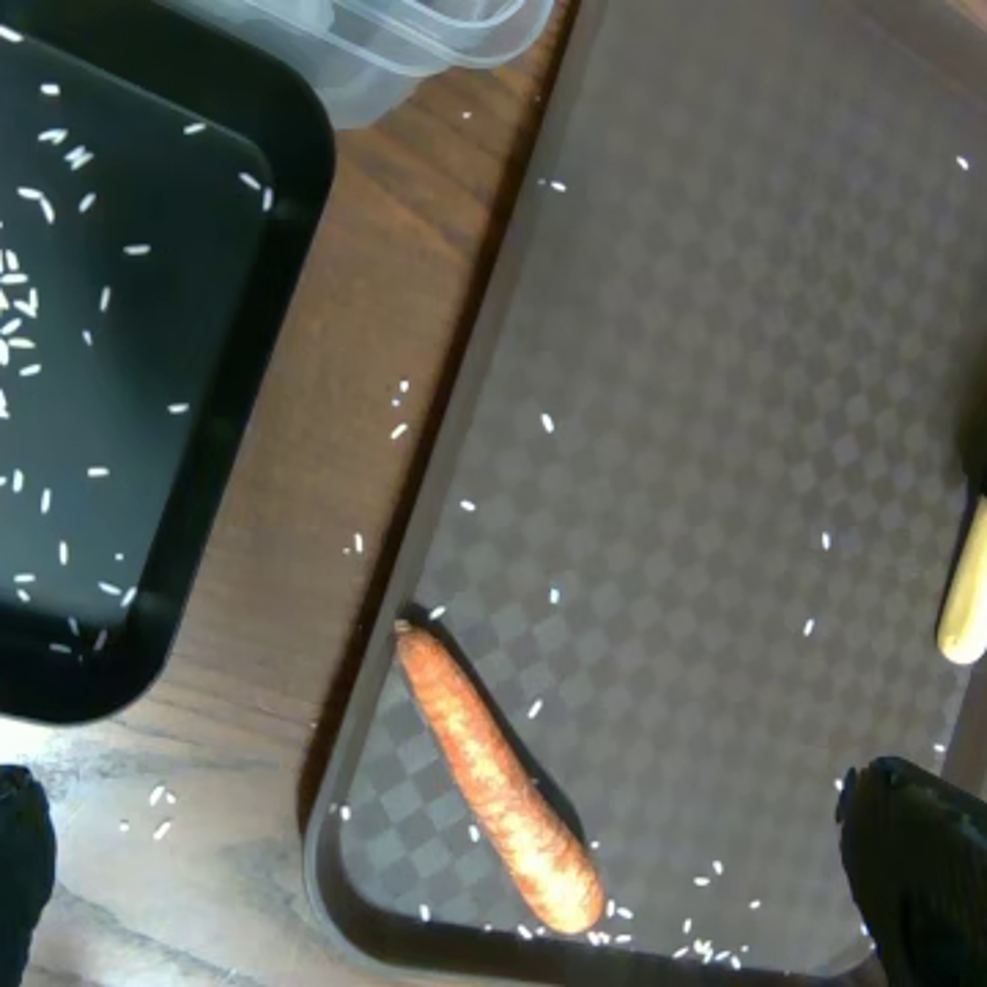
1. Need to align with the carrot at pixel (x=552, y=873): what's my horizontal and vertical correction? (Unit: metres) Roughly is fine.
right by 0.04 meters and down by 0.18 meters
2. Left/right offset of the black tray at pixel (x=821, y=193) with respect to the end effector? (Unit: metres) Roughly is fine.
right by 0.15 meters
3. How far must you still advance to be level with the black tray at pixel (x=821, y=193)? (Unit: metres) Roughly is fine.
~0.30 meters
